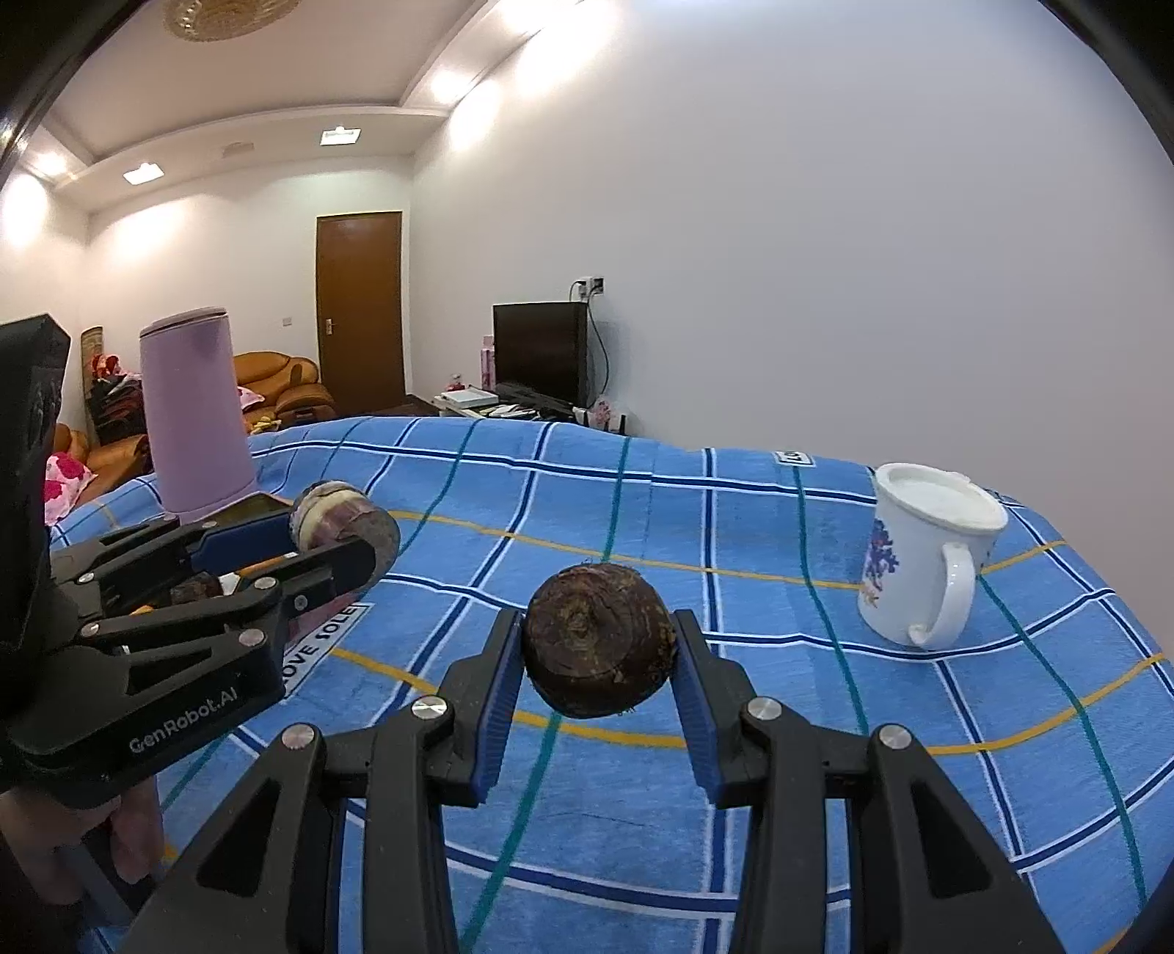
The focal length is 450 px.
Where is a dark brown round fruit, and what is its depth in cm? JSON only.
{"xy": [599, 649], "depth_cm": 10.2}
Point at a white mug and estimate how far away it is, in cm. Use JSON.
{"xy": [928, 557], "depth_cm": 20.4}
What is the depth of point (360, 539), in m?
0.144
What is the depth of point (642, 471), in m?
0.374
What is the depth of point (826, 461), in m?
0.363
